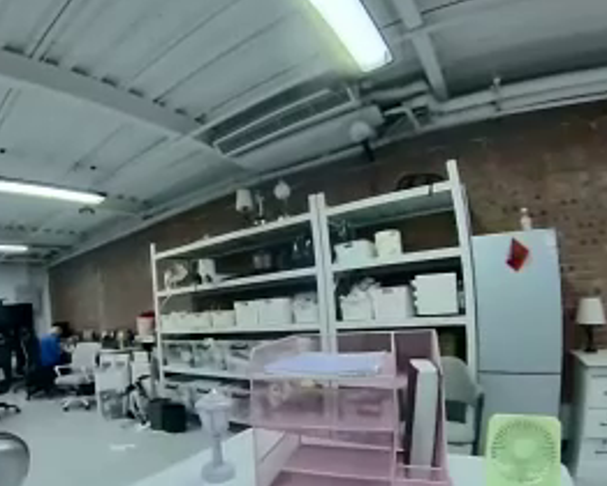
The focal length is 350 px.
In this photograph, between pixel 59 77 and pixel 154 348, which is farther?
pixel 154 348

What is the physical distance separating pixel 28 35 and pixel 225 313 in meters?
2.63

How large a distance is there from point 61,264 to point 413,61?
19.735 ft

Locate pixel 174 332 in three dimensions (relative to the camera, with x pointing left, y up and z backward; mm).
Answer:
(1299, -900, -3352)

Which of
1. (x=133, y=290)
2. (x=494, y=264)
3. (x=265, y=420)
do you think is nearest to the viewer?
(x=265, y=420)

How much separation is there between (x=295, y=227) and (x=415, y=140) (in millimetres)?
1281

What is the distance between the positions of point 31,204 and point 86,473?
358.3 cm

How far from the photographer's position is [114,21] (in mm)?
1790

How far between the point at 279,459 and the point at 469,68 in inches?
125.79

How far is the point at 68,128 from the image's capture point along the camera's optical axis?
263.2 cm

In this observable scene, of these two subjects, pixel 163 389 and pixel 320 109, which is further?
pixel 163 389

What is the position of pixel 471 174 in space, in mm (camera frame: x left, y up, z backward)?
(-1337, 563, -2906)

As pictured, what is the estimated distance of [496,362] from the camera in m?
2.11

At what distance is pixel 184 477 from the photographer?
595 mm

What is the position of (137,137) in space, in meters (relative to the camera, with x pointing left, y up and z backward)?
(1.497, 1.069, -3.112)

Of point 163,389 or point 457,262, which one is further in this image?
point 163,389

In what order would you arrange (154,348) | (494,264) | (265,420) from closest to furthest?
(265,420) → (494,264) → (154,348)

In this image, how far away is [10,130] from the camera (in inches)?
92.46

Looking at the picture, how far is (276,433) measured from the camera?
0.54 m

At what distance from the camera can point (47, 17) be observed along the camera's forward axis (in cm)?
155.3

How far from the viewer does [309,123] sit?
2.95m

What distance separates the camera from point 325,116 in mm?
2856

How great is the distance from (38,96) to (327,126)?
2.24m
